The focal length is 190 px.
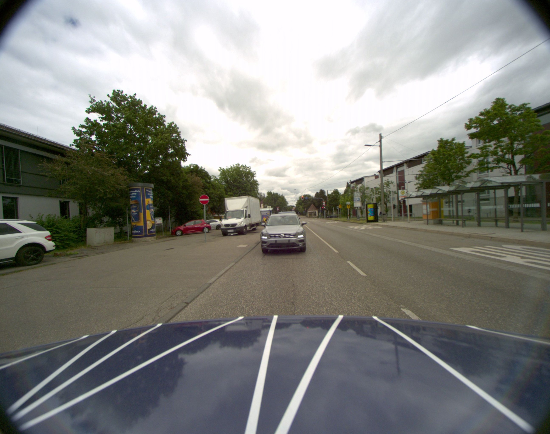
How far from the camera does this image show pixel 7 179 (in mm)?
14706

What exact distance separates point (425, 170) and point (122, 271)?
36162mm

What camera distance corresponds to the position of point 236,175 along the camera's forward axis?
53.8m

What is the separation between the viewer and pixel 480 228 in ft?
38.8

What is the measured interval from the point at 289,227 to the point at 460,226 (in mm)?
13255

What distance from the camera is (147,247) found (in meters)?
12.1

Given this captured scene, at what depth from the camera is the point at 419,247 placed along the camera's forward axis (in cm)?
892

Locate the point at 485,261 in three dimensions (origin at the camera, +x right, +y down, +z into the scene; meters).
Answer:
(6.64, 1.33, 6.12)

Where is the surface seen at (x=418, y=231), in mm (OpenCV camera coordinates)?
(9679, 811, 13109)

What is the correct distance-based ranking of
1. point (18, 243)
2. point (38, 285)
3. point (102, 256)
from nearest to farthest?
1. point (38, 285)
2. point (18, 243)
3. point (102, 256)

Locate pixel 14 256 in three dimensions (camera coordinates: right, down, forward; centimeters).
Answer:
(-935, 135, 692)

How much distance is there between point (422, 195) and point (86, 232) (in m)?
24.4

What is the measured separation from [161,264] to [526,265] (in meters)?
11.4

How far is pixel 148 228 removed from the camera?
1378 cm

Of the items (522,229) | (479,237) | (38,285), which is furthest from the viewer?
(522,229)

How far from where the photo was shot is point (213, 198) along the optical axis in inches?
1241

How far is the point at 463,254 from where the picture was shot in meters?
7.13

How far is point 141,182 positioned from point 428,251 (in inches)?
801

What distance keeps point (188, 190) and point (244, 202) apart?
9.45m

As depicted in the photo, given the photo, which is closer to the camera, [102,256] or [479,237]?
[479,237]

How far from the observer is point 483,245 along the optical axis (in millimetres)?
8196

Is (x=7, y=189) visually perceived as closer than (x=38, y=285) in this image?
No
